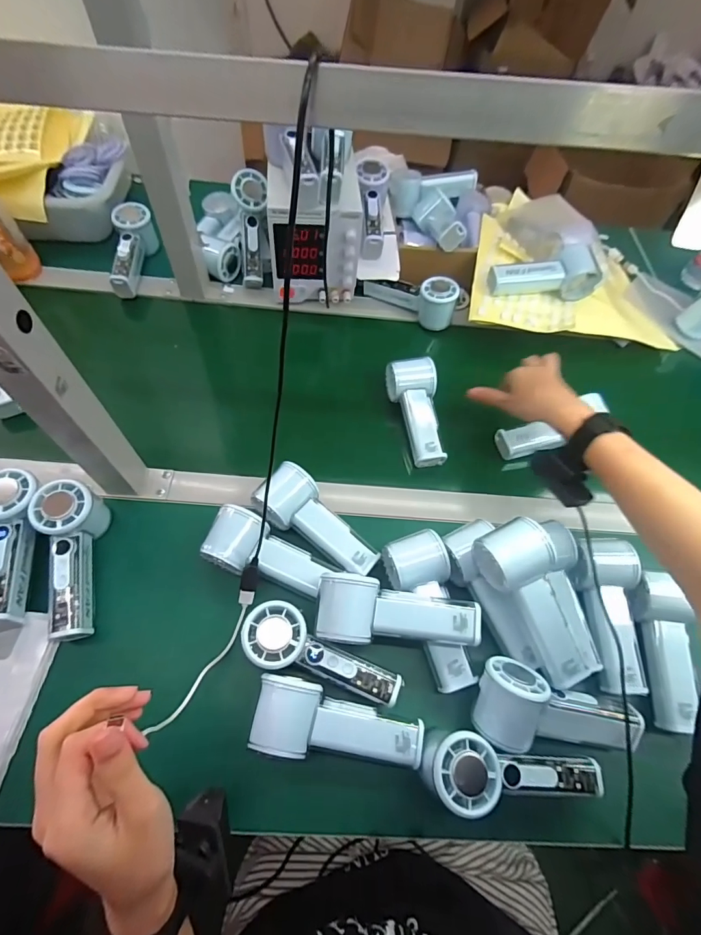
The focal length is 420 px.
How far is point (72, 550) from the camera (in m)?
0.400
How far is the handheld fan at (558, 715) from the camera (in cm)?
37.4
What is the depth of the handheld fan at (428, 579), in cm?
43.2
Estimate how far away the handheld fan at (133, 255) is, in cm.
65.8
